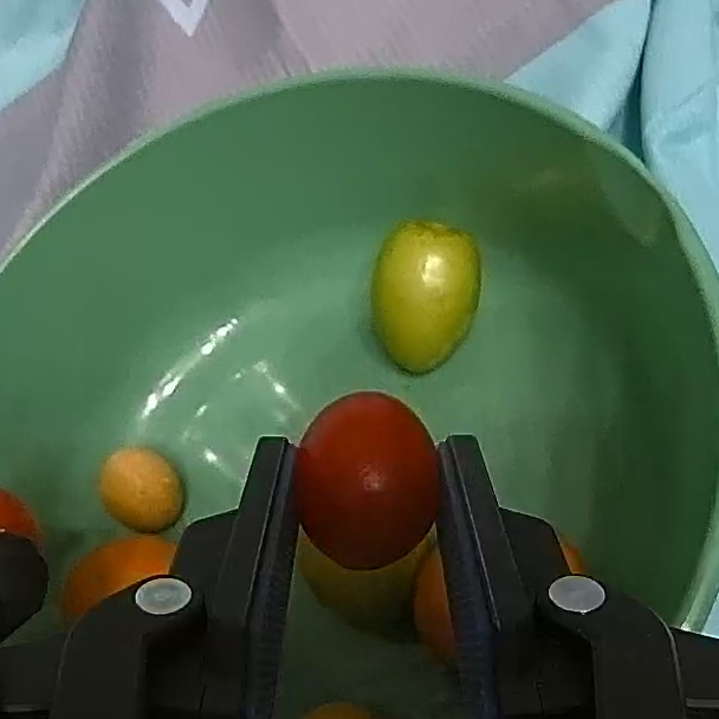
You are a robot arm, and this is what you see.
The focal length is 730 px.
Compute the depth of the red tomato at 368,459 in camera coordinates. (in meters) about 0.11 m
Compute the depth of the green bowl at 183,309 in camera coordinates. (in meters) about 0.24 m
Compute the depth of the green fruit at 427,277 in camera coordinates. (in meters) about 0.21 m
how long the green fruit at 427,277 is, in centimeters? about 5 cm
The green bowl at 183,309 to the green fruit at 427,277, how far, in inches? about 3 in
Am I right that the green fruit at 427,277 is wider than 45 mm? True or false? false
